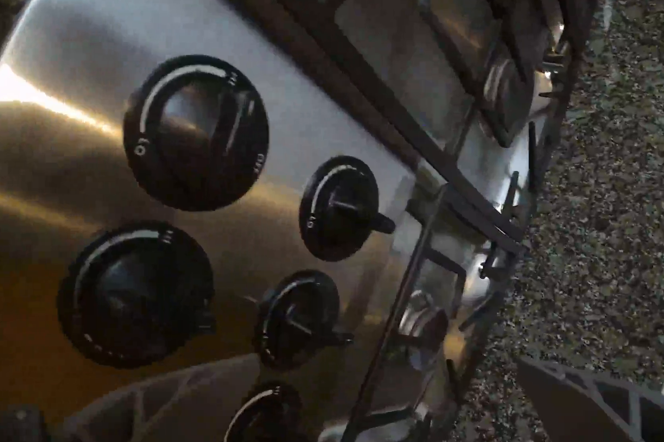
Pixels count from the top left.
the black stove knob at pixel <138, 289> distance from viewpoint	15.7 centimetres
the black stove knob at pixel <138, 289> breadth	6.8 centimetres
